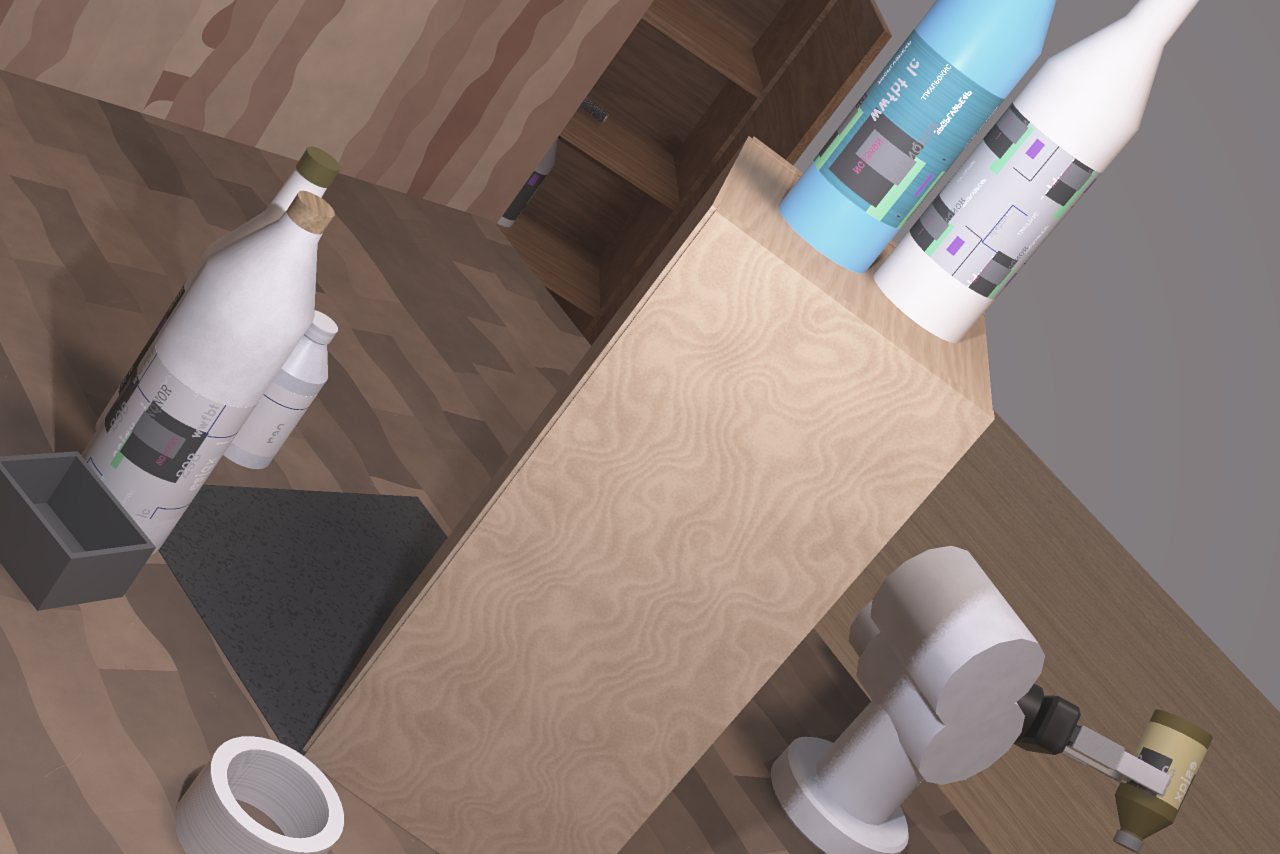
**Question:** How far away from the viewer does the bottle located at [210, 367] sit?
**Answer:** It's 1.32 m away.

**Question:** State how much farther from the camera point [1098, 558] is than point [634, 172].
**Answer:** Estimated 2.61 m.

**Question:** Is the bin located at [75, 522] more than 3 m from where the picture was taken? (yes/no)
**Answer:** no

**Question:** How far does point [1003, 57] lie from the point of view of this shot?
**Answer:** 1.18 m from the camera.

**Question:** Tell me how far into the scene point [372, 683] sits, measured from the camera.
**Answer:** It's 1.30 m away.

